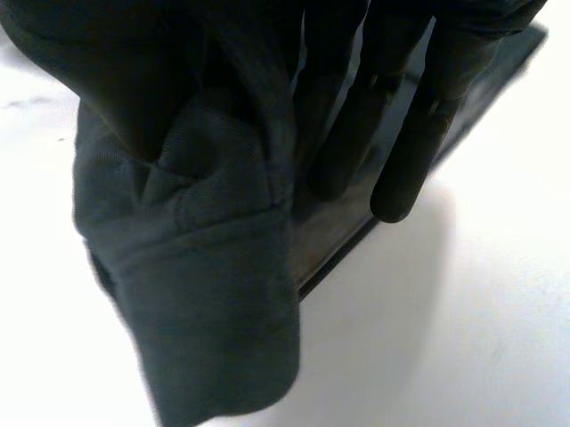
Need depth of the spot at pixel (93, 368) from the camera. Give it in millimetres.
The spot at pixel (93, 368) has a depth from the camera of 241 mm.
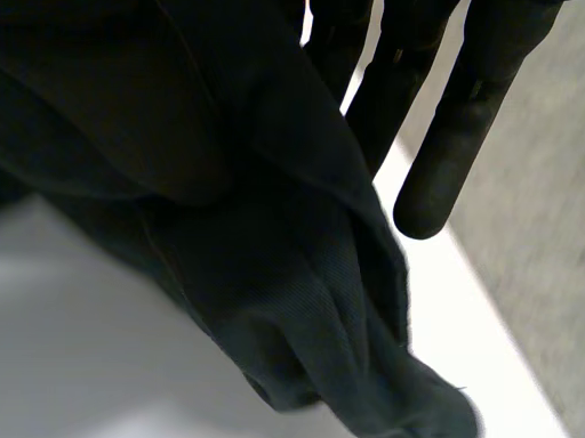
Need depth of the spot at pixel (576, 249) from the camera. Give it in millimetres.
The spot at pixel (576, 249) has a depth from the camera of 474 mm.
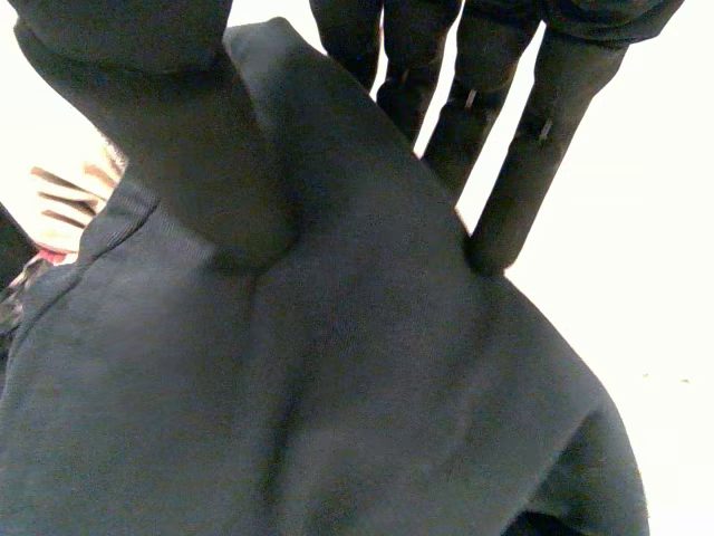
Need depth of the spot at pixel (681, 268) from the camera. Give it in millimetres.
The spot at pixel (681, 268) has a depth from the camera of 531 mm.
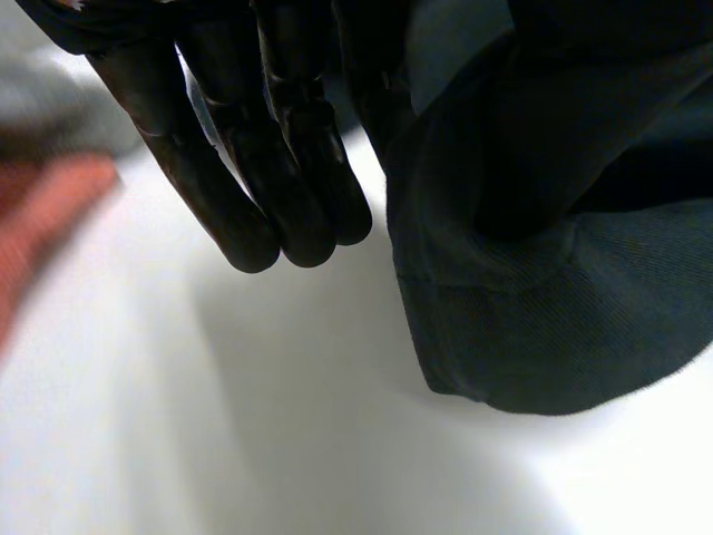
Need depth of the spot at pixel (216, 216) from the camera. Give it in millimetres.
The spot at pixel (216, 216) has a depth from the camera of 124 mm.
